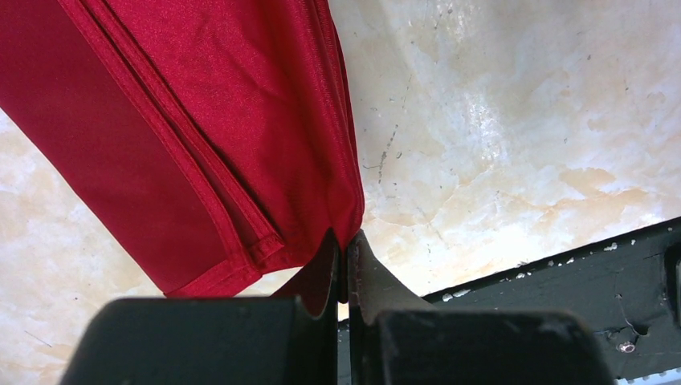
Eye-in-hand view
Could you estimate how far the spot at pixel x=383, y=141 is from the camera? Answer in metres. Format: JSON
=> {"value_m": 0.177}
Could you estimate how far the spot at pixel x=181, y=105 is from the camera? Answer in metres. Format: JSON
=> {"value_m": 0.171}
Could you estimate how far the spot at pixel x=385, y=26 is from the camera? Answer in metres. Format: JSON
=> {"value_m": 0.156}
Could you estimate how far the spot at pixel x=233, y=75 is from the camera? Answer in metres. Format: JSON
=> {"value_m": 0.165}
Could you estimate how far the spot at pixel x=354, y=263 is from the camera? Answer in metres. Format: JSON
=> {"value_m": 0.103}
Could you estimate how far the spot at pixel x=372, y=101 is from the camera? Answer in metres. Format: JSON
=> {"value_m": 0.169}
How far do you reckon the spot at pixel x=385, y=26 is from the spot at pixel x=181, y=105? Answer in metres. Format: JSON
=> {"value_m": 0.106}
